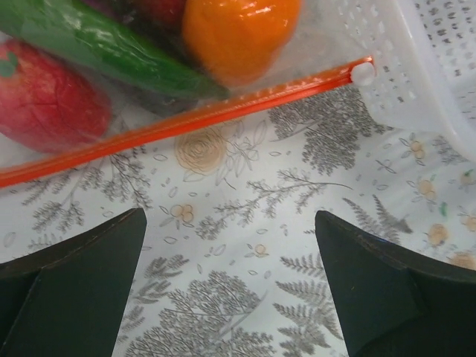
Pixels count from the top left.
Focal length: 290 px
Say someone nudges the strawberry at <53, 111> straight away from the middle of the picture. Would it slide left or right? Answer: left
Want the green cucumber at <65, 27> farther from the image centre? Push it from which side, right or left? Answer: right
Which side border of the image, left or right, has less space between it and the strawberry at <53, 111>? Answer: left
Looking at this photo's reflection in a mirror, which side of the picture is the green cucumber at <65, 27> on, right or left? Answer: right
